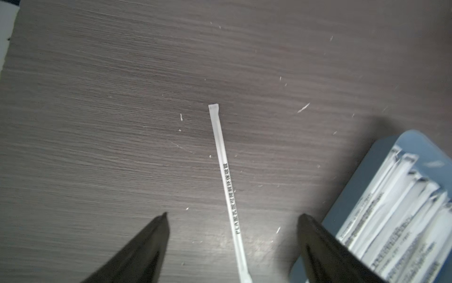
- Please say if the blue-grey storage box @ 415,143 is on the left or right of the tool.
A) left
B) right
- B
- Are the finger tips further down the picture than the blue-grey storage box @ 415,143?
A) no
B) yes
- B
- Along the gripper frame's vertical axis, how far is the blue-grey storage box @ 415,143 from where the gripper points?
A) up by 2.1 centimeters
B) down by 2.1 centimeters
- B
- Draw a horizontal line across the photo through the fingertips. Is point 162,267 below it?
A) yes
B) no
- A
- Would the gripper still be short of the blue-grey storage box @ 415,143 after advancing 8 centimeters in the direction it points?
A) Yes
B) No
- A
